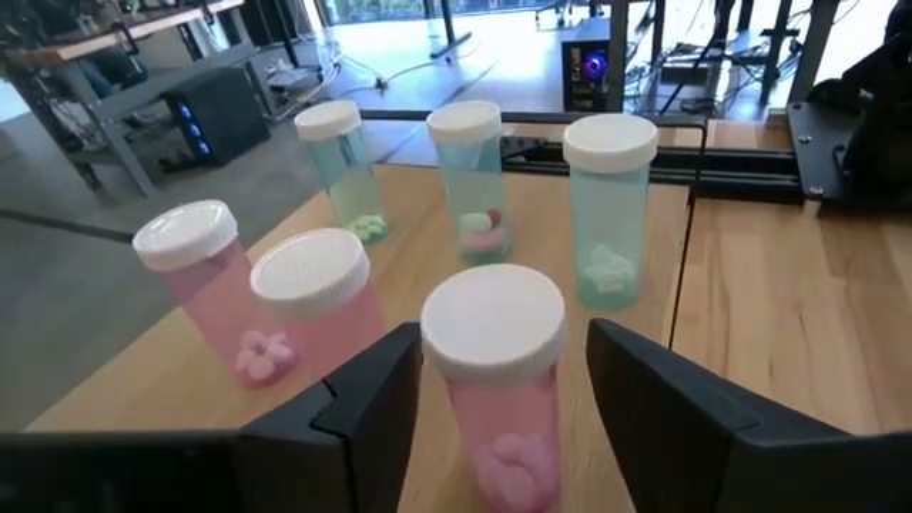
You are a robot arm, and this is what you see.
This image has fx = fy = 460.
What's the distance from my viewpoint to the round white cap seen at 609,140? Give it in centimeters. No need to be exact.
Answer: 13 centimeters
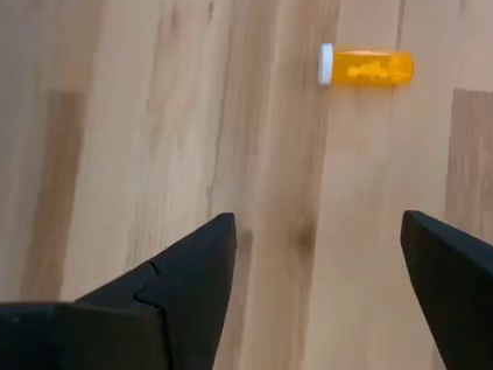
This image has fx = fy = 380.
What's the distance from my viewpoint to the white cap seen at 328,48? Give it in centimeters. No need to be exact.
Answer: 26 centimeters
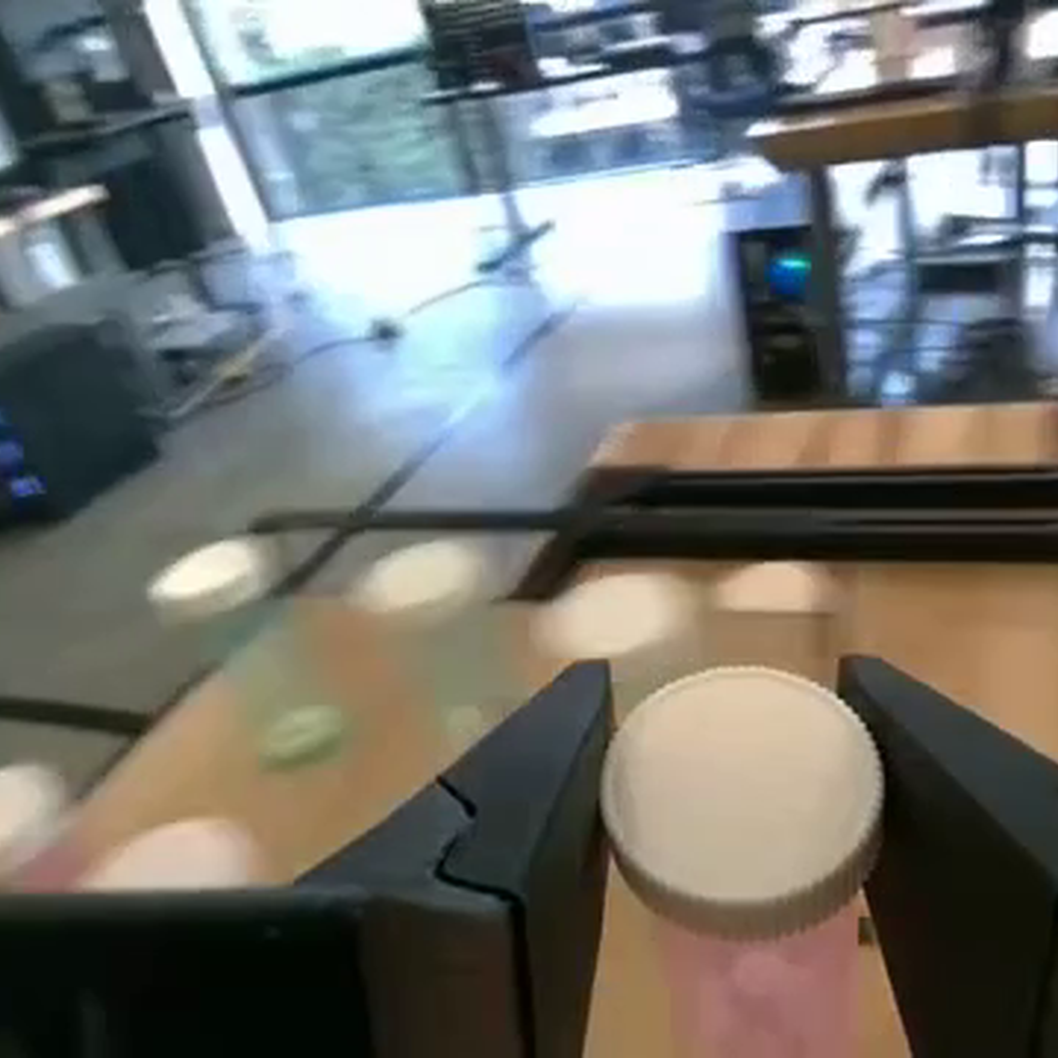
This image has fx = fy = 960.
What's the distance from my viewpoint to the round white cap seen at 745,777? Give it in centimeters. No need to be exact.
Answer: 8 centimeters
